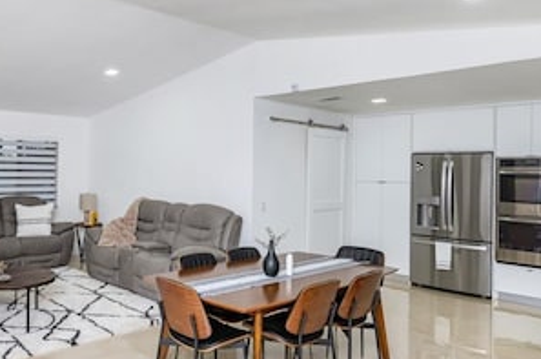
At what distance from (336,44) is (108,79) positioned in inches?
114

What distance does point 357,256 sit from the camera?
460 centimetres

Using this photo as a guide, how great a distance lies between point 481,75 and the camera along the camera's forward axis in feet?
15.7

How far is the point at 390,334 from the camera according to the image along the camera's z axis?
4875mm

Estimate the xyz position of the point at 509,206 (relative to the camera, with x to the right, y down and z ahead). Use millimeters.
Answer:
(2474, 284, 6156)

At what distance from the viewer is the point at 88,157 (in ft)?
26.6

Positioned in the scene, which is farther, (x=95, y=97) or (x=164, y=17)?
(x=95, y=97)

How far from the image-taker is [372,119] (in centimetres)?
727

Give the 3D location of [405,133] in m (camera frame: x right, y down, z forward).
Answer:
(1.63, -0.59, 6.97)

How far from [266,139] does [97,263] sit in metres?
2.63

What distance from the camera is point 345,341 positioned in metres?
4.62

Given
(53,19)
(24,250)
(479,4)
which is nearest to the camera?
(479,4)

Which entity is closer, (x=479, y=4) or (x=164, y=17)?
(x=479, y=4)

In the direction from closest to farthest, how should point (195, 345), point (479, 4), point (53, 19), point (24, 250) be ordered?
point (195, 345) < point (479, 4) < point (53, 19) < point (24, 250)

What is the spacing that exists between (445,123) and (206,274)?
13.2 ft

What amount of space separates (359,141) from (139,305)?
3.80 metres

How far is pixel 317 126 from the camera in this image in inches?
266

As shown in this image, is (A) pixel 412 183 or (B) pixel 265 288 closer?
(B) pixel 265 288

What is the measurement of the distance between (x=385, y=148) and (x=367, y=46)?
2329 mm

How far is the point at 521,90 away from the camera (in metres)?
5.51

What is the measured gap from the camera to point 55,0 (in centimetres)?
404

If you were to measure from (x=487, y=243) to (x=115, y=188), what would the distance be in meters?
4.89

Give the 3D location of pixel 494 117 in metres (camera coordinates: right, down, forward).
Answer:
(2.41, -0.70, 6.32)
